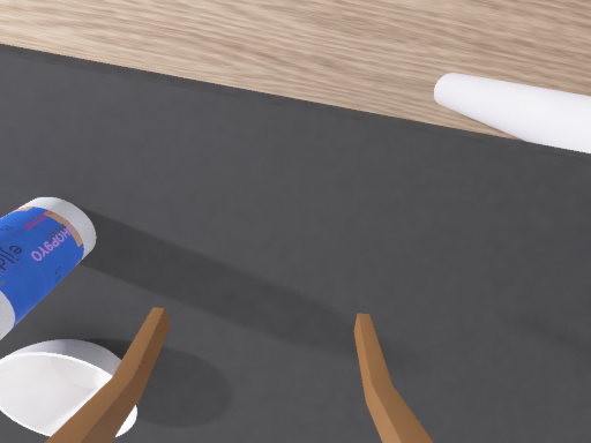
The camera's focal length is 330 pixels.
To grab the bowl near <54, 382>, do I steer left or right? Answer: left
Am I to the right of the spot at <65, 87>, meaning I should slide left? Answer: yes
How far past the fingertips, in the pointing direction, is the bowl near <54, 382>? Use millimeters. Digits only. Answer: 86
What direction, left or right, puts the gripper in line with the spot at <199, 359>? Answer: left
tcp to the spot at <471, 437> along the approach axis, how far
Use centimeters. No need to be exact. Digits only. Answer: 9
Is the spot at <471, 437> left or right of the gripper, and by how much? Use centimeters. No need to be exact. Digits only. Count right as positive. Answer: +20
